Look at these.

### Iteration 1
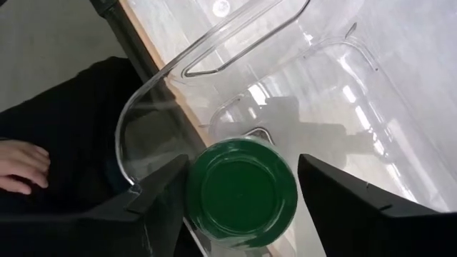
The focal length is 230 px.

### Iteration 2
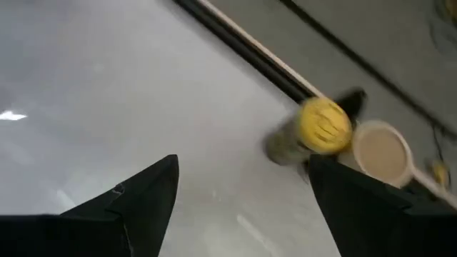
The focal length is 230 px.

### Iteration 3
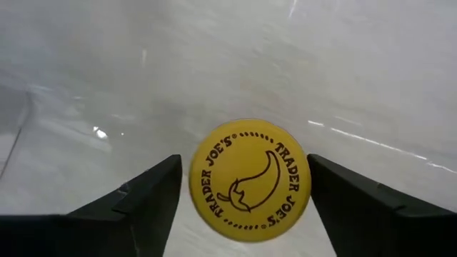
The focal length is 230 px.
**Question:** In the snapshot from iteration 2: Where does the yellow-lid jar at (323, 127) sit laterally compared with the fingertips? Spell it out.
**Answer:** Right by eight centimetres

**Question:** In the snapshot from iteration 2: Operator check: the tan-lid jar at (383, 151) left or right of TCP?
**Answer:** Right

